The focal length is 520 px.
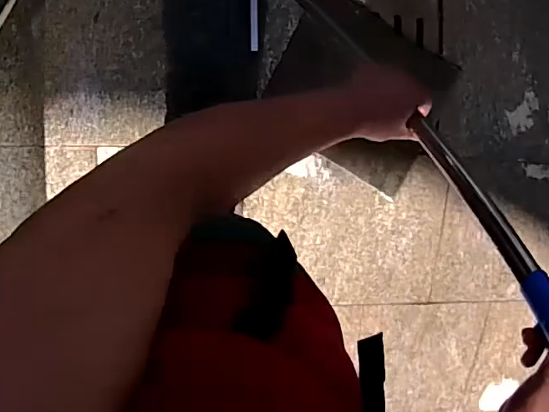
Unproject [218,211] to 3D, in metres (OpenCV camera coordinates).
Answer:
(-0.056, 0.005, 0.509)

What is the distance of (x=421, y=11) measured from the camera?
132.4 centimetres

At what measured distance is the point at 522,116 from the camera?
1.437 m

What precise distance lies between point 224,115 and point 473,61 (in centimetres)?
122.7

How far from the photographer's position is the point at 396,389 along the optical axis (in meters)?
1.653

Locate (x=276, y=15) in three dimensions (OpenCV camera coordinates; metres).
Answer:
(0.020, -0.484, 1.265)

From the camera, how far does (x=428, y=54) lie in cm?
136.2

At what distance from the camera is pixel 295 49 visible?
1320 millimetres

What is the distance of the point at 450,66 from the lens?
136.9cm

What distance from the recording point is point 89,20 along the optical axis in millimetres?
1201

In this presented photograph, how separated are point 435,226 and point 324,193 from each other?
14.91 inches

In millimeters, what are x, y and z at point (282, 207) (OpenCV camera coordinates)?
(22, 5, 1417)

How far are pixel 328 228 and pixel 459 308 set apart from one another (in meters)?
0.567

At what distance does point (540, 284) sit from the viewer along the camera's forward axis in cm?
34.8

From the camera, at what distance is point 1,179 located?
4.139 ft
